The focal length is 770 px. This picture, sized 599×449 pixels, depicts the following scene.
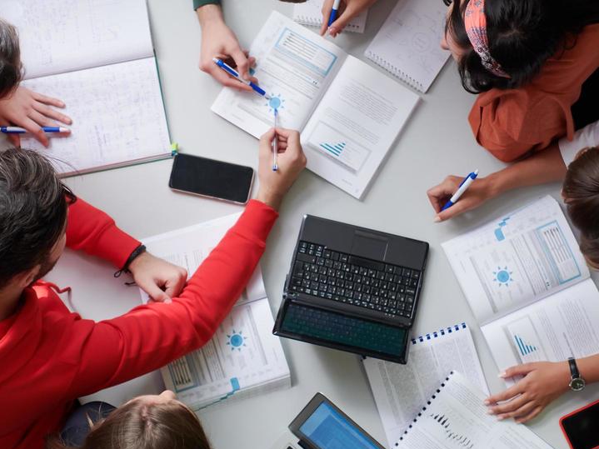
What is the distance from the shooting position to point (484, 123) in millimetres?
1601

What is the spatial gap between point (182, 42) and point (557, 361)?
1042mm

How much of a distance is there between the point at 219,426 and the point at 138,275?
34 centimetres

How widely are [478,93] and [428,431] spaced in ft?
2.32

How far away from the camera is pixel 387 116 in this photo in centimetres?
165

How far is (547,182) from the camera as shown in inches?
64.8

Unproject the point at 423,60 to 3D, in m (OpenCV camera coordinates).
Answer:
(0.27, -0.36, 1.67)

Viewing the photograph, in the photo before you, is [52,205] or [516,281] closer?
[52,205]

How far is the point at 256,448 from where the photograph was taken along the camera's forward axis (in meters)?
1.54

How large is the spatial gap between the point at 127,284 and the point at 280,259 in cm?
32

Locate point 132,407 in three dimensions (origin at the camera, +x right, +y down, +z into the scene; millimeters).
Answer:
(-275, 301, 1294)

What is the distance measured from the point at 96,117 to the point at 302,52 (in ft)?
1.53

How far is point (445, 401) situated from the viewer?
1553 mm

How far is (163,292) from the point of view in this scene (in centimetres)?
156

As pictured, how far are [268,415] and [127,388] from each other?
0.95 ft

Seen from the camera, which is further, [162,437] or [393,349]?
[393,349]

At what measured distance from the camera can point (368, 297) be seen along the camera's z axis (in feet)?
5.11

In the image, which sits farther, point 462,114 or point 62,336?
point 462,114

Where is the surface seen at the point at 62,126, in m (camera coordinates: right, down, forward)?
(-0.50, -0.21, 1.63)

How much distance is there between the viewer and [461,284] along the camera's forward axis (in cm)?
160

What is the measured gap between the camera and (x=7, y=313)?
135 cm
